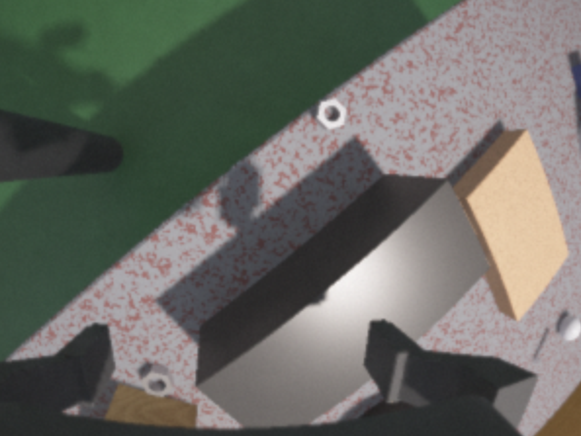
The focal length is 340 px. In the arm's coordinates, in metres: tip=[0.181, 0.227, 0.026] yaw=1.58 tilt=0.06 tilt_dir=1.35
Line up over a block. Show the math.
Block: pixel (331, 300)
Going straight down, the gripper lands at: (229, 267)
Gap right in the image ≈ 0.042 m
Gap up in the image ≈ 0.003 m
Image right, in the arm's axes = (cos(yaw), sin(yaw)) = (cos(1.58), sin(1.58)) = (-0.009, 1.000)
Image up, in the arm's axes = (-sin(yaw), cos(yaw)) = (-1.000, -0.009)
Move = gap right · image right + gap up · image up = 0.042 · (-0.009, 1.000) + 0.003 · (-1.000, -0.009) = (-0.003, 0.042) m
Goal = tip + move = (0.181, 0.227) + (-0.003, 0.042) = (0.178, 0.269) m
Distance to move = √((-0.003)² + 0.042²) = 0.042 m
Already lined up (within 0.02 m)? 0.042 ≥ 0.02, so no
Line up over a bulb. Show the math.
Bulb: pixel (570, 327)
Going straight down, the gripper lands at: (229, 267)
Gap right in the image ≈ 0.347 m
Gap up in the image ≈ -0.091 m
Image right, in the arm's axes = (cos(yaw), sin(yaw)) = (cos(1.58), sin(1.58)) = (-0.009, 1.000)
Image up, in the arm's axes = (-sin(yaw), cos(yaw)) = (-1.000, -0.009)
Move = gap right · image right + gap up · image up = 0.347 · (-0.009, 1.000) + (-0.091) · (-1.000, -0.009) = (0.088, 0.348) m
Goal = tip + move = (0.181, 0.227) + (0.088, 0.348) = (0.269, 0.575) m
Distance to move = √(0.088² + 0.348²) = 0.359 m
Already lined up (within 0.02 m)? 0.359 ≥ 0.02, so no
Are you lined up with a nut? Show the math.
Nut: pixel (157, 386)
Going straight down, the gripper lands at: (229, 267)
Gap right in the image ≈ -0.052 m
Gap up in the image ≈ -0.087 m
Image right, in the arm's axes = (cos(yaw), sin(yaw)) = (cos(1.58), sin(1.58)) = (-0.009, 1.000)
Image up, in the arm's axes = (-sin(yaw), cos(yaw)) = (-1.000, -0.009)
Move = gap right · image right + gap up · image up = -0.052 · (-0.009, 1.000) + (-0.087) · (-1.000, -0.009) = (0.087, -0.051) m
Goal = tip + move = (0.181, 0.227) + (0.087, -0.051) = (0.268, 0.176) m
Distance to move = √(0.087² + (-0.051)²) = 0.101 m
Lined up (within 0.02 m)? 0.101 ≥ 0.02, so no
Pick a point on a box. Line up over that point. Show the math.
Box: pixel (513, 221)
Going straight down, the gripper lands at: (229, 267)
Gap right in the image ≈ 0.201 m
Gap up in the image ≈ 0.026 m
Image right, in the arm's axes = (cos(yaw), sin(yaw)) = (cos(1.58), sin(1.58)) = (-0.009, 1.000)
Image up, in the arm's axes = (-sin(yaw), cos(yaw)) = (-1.000, -0.009)
Move = gap right · image right + gap up · image up = 0.201 · (-0.009, 1.000) + 0.026 · (-1.000, -0.009) = (-0.028, 0.201) m
Goal = tip + move = (0.181, 0.227) + (-0.028, 0.201) = (0.153, 0.428) m
Distance to move = √((-0.028)² + 0.201²) = 0.203 m
Already lined up (within 0.02 m)? 0.203 ≥ 0.02, so no
